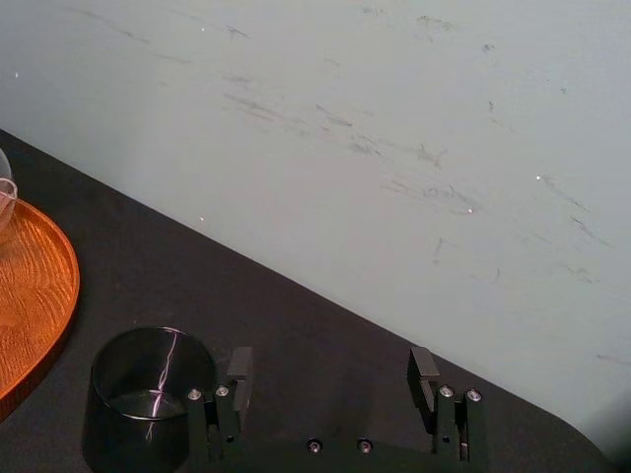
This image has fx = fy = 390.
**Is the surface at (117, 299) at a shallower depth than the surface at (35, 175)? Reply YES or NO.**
YES.

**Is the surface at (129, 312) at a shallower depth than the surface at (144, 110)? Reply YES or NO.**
YES.

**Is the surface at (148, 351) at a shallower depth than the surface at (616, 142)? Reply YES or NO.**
YES.

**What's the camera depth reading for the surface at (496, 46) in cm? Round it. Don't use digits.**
Thirty-one centimetres.

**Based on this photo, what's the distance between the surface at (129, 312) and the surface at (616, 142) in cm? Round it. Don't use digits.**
Forty-two centimetres.

